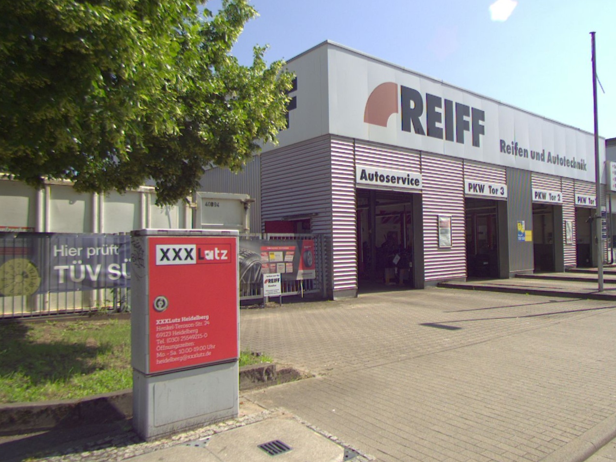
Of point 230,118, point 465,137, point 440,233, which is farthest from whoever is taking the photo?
point 465,137

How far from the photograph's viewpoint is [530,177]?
1989cm

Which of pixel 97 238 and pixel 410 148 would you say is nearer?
pixel 97 238

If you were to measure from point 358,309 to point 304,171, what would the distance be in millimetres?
4780

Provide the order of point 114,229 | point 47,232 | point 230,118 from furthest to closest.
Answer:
point 114,229, point 47,232, point 230,118

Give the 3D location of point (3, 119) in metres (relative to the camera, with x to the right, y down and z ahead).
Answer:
(-2.41, -0.85, 3.87)

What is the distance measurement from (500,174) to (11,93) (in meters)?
17.6

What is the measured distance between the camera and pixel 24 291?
27.5ft

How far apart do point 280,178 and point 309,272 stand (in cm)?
343

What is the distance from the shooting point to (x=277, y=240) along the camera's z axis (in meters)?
12.0

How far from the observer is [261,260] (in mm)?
11577

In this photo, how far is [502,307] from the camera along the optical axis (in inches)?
417

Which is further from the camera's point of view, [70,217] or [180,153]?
[70,217]

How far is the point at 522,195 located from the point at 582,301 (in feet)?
29.3

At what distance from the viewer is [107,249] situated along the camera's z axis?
9295mm

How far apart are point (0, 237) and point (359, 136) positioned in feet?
29.2

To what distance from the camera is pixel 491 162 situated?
59.1ft

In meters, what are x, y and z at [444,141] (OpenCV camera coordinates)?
(4.58, -2.89, 16.10)

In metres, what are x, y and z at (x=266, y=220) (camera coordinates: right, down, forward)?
(-1.17, -0.27, 13.87)

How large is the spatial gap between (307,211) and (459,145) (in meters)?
6.48

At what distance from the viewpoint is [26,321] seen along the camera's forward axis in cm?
816

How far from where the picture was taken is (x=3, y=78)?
3.60 metres

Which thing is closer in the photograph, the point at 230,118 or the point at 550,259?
the point at 230,118
